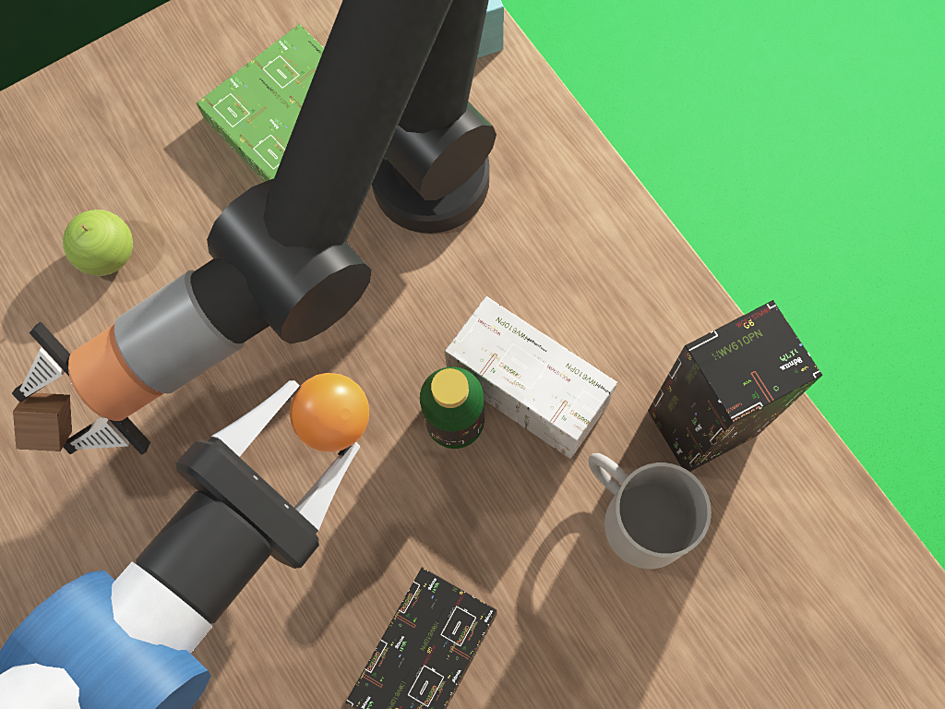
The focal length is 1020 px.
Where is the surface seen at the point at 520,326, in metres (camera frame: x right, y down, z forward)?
(0.041, -0.024, 0.883)

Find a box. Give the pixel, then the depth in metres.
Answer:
(531, 377), 0.869 metres

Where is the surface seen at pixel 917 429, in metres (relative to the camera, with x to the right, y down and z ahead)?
(0.765, 0.129, 1.753)

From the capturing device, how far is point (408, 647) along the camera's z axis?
0.807 m

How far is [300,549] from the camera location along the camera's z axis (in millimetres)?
779

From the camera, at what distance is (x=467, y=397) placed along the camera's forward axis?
0.841 metres

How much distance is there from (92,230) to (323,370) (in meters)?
0.247

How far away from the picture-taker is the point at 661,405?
0.885 m

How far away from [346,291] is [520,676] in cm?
35.8

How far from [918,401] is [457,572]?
1.181 metres

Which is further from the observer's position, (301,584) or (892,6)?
(892,6)

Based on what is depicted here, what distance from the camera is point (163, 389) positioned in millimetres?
811

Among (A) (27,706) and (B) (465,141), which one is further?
(B) (465,141)

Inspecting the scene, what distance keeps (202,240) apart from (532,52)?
38.7 cm

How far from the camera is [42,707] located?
25.99 inches

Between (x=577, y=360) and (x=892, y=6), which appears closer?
(x=577, y=360)

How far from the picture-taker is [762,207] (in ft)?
6.187

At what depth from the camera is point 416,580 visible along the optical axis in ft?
2.698
